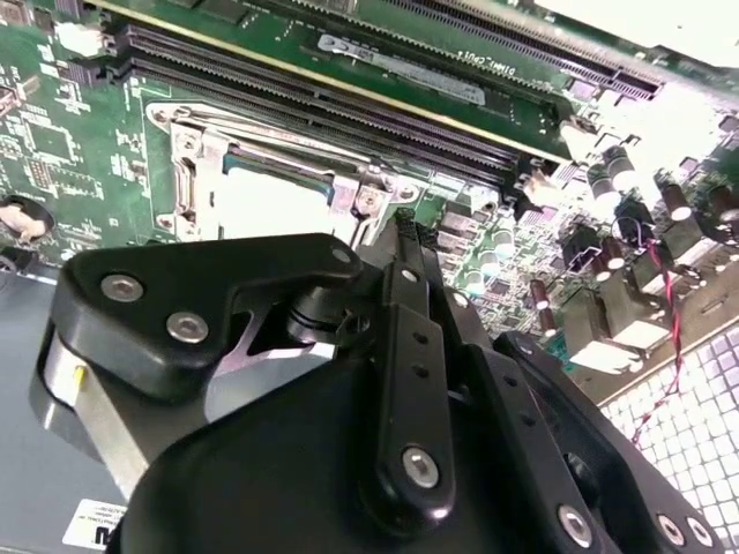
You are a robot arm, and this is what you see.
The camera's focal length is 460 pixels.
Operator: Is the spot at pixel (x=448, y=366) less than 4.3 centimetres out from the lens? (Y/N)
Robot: N
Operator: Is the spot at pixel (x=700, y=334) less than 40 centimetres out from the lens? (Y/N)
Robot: Y
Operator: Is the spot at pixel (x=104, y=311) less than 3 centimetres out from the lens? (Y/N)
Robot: N
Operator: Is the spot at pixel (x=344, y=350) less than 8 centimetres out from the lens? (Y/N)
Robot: N
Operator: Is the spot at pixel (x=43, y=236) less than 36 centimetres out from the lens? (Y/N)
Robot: Y
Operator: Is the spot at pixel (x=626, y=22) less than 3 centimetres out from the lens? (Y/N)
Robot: N
